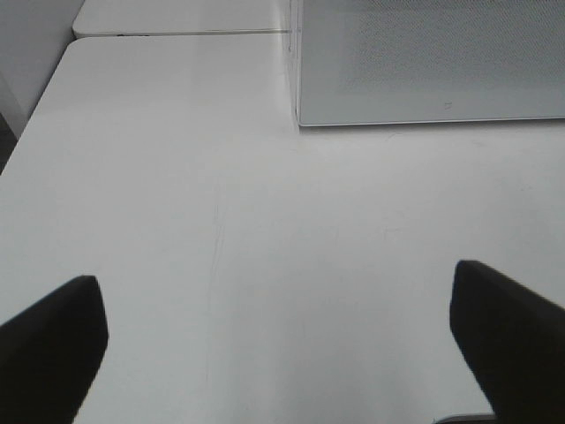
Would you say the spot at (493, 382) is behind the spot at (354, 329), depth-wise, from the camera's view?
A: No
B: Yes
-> A
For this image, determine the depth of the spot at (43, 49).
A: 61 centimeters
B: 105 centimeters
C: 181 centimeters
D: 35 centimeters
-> A
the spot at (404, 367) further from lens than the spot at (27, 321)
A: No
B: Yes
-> B
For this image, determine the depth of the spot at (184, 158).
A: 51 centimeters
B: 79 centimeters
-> A
